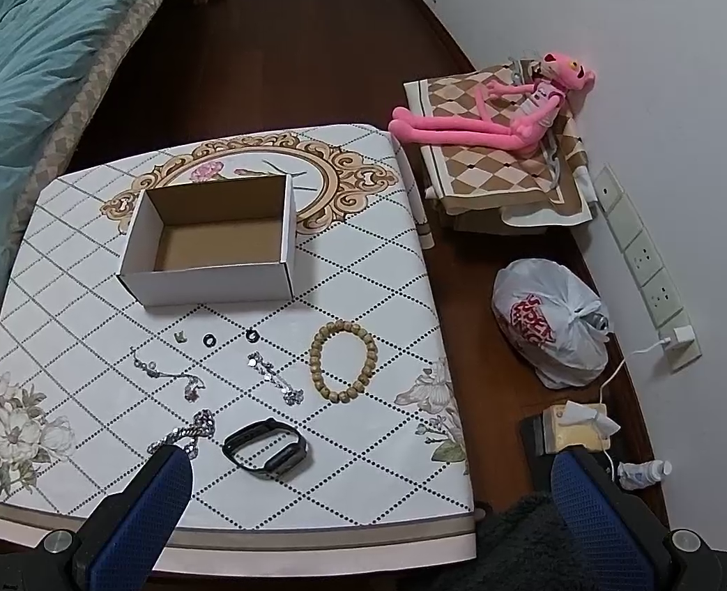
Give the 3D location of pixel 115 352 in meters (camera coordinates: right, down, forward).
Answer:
(-0.276, 0.059, 0.418)

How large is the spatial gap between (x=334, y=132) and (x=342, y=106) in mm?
829

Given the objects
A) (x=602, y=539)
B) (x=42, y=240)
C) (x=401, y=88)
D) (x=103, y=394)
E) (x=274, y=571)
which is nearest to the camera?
(x=602, y=539)

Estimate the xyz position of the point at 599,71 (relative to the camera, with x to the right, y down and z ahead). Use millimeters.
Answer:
(493, -485, 720)

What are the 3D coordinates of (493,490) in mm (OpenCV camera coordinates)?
(257, 382, 757)

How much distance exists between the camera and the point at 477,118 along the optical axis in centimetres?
96.5

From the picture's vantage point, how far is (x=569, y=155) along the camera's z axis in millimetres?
856

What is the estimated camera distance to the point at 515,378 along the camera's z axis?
2.856 ft

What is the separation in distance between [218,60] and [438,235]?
3.975 feet

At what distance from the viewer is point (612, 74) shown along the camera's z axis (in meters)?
0.69

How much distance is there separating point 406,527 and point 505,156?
2.667 feet

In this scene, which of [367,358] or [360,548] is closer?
[360,548]

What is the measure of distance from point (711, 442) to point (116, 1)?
5.367 feet

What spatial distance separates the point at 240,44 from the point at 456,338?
4.997ft

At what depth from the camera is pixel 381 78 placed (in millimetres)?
1427

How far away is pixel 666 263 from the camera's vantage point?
0.65 meters

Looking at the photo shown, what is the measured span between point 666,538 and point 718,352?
2.335ft

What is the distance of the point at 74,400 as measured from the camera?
38.8 centimetres

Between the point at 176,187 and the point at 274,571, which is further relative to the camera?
the point at 176,187

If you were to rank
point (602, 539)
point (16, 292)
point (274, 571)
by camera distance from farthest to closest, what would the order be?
1. point (16, 292)
2. point (274, 571)
3. point (602, 539)

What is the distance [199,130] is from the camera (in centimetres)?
126.5

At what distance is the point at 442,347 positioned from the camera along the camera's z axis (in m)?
0.43
